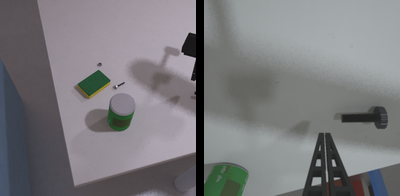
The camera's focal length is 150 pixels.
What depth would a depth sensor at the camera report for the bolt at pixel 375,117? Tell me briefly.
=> Close to 7.0 in.
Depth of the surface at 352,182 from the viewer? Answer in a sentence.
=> I'd say 81.8 in.
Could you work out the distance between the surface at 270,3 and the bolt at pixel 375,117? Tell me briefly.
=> Roughly 6.6 in.
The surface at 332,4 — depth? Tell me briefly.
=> About 5.0 in from the camera.
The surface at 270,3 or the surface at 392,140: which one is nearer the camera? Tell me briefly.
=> the surface at 270,3
